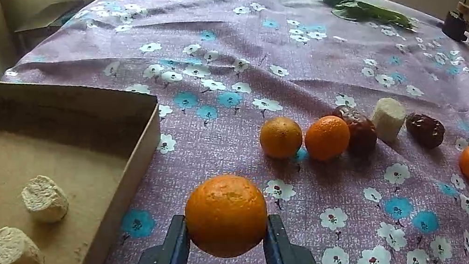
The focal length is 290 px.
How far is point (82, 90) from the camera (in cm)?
21.6
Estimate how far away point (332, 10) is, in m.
0.46
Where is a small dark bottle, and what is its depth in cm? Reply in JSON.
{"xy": [455, 22], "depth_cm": 44.8}
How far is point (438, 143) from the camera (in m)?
0.23
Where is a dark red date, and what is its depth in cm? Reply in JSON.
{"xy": [359, 127], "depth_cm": 21.1}
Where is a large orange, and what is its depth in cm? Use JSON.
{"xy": [226, 215], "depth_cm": 10.5}
